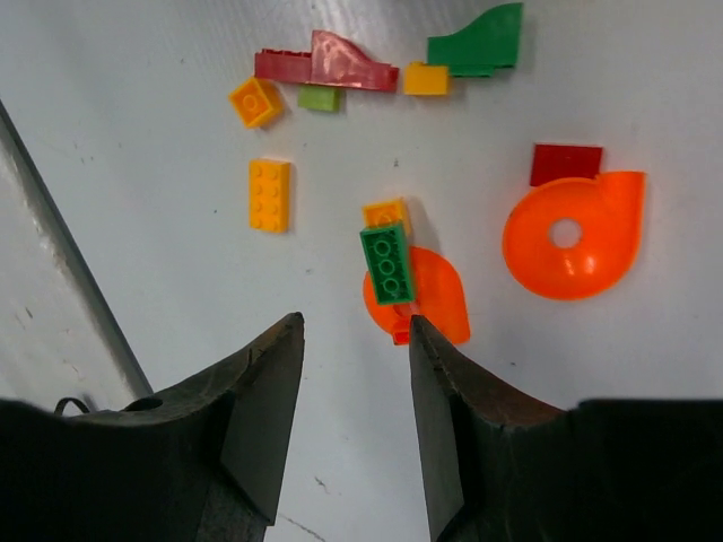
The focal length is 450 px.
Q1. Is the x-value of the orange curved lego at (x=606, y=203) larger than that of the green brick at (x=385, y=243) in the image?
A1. yes

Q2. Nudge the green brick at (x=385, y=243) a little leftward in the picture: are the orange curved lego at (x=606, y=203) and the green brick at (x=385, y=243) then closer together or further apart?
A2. further apart

